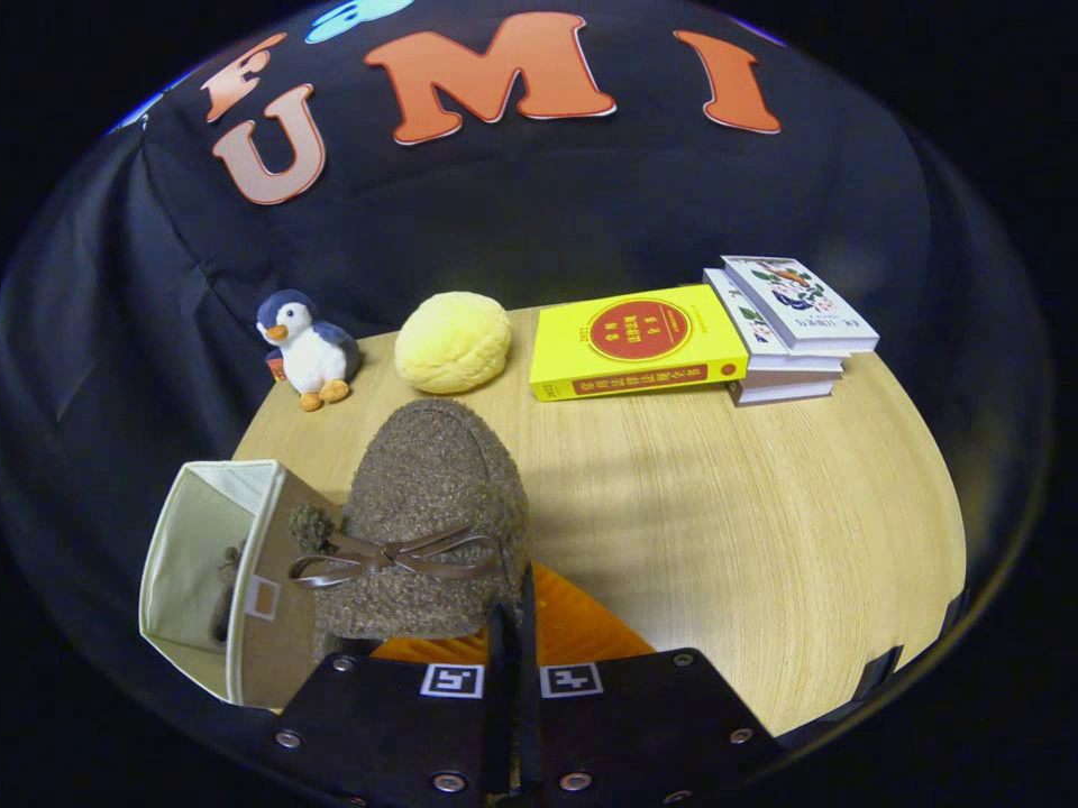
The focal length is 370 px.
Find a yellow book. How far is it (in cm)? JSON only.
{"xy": [636, 340], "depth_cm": 43.2}
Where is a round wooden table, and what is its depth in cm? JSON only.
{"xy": [740, 516], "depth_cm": 30.7}
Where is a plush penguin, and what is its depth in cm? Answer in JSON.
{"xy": [308, 350], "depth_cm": 51.9}
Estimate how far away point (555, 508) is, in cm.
36.7
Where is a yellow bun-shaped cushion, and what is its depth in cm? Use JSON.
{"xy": [453, 341], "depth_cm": 44.6}
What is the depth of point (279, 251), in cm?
65.1
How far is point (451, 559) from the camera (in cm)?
11.3
